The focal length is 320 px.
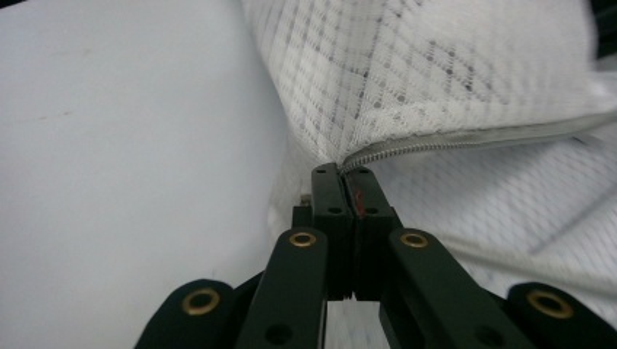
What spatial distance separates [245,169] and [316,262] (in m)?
0.12

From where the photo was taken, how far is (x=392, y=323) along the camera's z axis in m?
0.07

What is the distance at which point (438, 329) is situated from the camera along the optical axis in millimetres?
51

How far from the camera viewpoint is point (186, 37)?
0.25 meters

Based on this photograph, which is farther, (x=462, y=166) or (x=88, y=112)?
(x=88, y=112)

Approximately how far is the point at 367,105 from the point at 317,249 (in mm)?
81

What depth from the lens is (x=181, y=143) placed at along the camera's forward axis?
0.19 m

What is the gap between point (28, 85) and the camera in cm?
22.2

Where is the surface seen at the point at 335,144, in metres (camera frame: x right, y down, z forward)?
(0.011, -0.013, 0.134)

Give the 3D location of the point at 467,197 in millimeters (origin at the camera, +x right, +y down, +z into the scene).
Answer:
(81, 11, 161)

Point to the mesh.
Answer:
(437, 71)

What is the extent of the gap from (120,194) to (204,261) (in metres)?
0.07

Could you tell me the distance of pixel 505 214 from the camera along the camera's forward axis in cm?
15.3

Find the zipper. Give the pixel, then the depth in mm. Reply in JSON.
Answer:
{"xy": [466, 137], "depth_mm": 146}

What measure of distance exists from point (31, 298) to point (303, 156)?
135 millimetres

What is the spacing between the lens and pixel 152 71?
22.8cm

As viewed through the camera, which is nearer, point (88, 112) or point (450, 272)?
point (450, 272)

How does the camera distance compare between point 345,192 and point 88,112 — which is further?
point 88,112

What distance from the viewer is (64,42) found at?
0.829 ft
